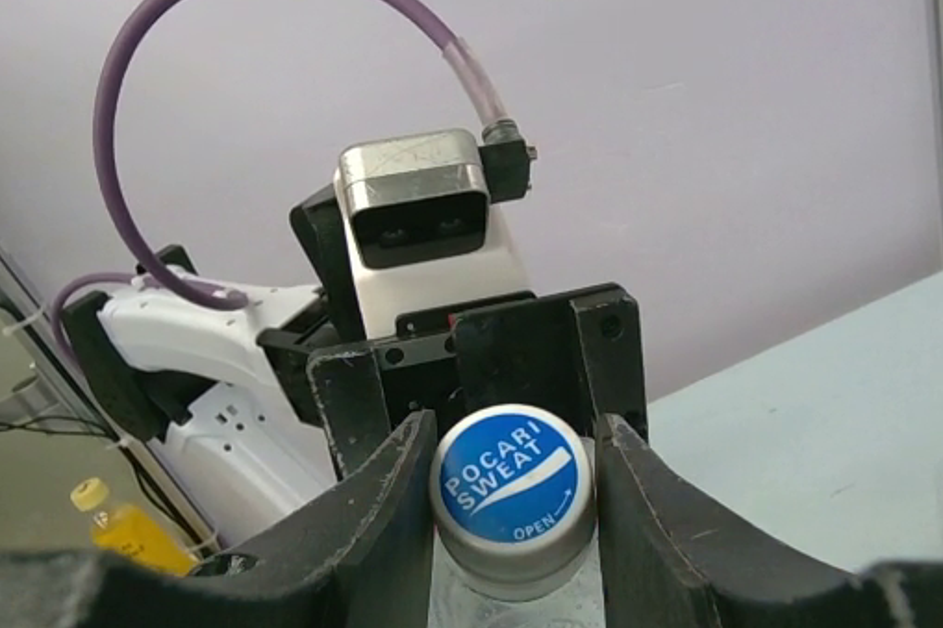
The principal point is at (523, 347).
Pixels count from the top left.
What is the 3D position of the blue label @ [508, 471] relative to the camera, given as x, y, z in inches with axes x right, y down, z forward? (-0.1, 0.9, 5.0)
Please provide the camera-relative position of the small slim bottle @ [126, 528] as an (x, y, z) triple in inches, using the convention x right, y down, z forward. (-15.5, 7.1, 28.1)
